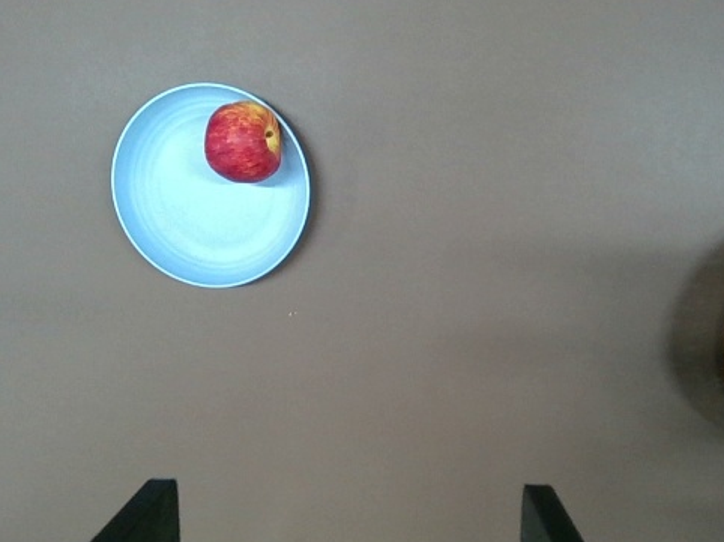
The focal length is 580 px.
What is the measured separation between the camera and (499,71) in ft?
1.87

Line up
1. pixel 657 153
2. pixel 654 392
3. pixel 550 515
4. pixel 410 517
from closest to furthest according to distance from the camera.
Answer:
1. pixel 550 515
2. pixel 657 153
3. pixel 654 392
4. pixel 410 517

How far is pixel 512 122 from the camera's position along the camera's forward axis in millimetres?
576

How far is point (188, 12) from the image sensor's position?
58.5 centimetres

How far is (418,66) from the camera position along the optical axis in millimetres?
575

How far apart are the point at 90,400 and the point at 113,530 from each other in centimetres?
60.7

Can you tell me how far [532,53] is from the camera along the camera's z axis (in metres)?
0.56

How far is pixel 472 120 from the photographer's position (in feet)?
1.90

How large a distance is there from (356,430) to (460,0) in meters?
0.46

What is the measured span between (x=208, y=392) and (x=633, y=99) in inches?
21.22

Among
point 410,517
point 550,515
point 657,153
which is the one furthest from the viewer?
point 410,517

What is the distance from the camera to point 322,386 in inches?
25.15

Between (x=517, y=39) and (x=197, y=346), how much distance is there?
17.98 inches

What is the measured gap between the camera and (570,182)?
58.1 cm

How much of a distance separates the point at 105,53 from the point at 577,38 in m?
0.46

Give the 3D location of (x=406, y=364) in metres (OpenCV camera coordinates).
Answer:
(0.048, 0.101, 0.627)

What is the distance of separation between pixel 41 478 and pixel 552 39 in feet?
2.43

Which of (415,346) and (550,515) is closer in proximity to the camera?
(550,515)

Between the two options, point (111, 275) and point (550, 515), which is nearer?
point (550, 515)

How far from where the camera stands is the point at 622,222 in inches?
22.96

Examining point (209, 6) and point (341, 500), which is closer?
point (209, 6)

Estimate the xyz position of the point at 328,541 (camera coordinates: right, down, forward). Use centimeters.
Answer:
(-4.0, 31.9, 67.2)

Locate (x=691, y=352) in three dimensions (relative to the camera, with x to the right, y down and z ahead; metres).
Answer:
(0.352, 0.086, 0.599)
